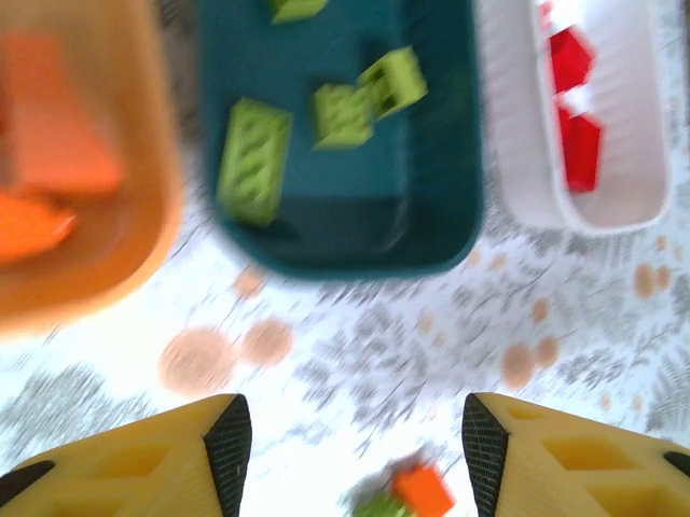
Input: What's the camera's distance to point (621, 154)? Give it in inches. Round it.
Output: Looks like 15 in.
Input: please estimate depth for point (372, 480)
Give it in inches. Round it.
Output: About 11 in from the camera.
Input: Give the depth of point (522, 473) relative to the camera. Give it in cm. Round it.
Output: Maybe 6 cm.
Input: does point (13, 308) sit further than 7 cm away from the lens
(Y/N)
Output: Y.
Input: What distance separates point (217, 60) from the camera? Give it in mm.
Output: Somewhere near 239 mm.
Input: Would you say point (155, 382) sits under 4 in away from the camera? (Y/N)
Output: N.
